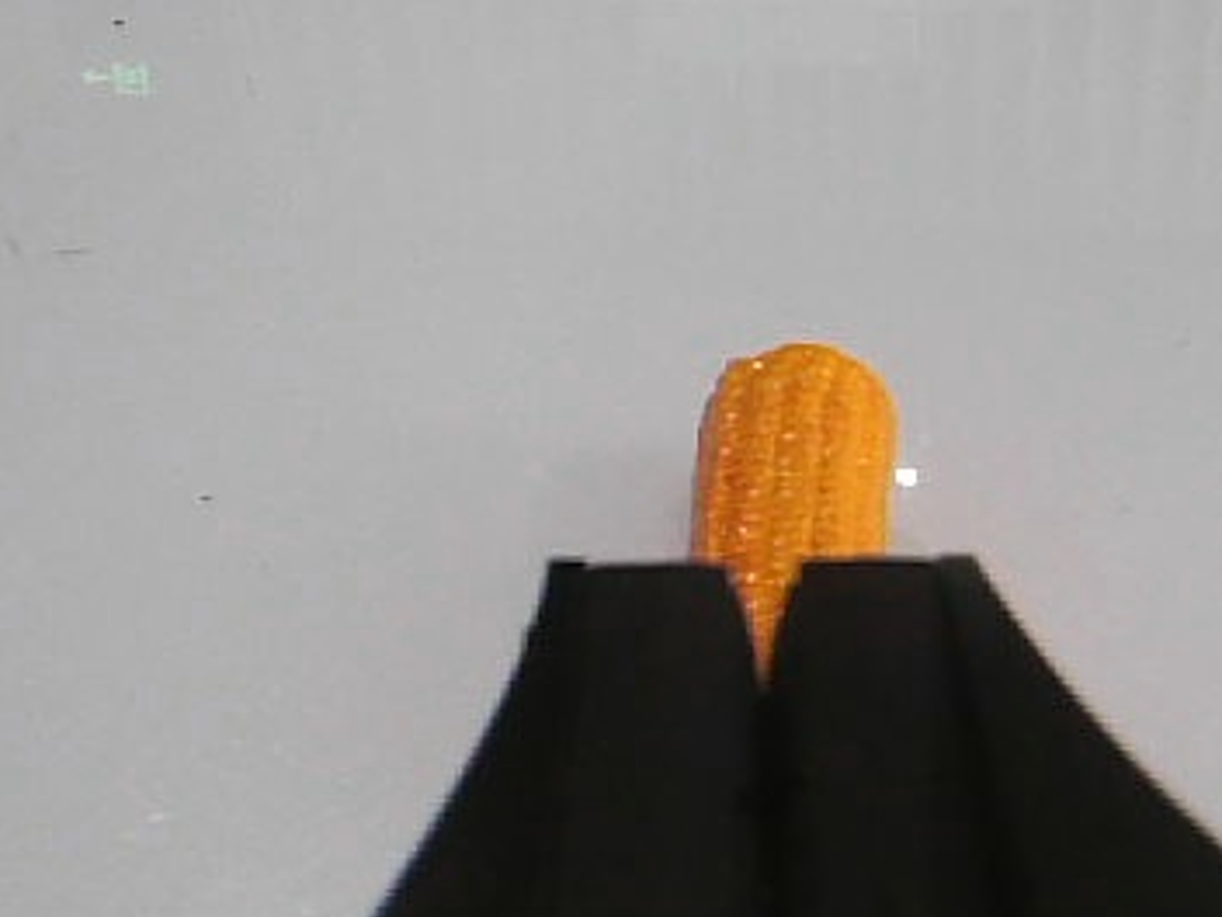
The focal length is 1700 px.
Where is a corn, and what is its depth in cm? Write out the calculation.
Pixel: (800, 460)
Endpoints: (697, 501), (894, 513)
Apparent span = √((894 - 697)² + (513 - 501)²) = 197 px
Actual span ≈ 4.3 cm
Depth = focal length × actual span / apparent span = 1700 × 4.3 / 197 = 37.1 cm
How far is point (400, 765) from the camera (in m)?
0.35
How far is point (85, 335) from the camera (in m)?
0.51
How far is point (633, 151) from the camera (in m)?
0.62
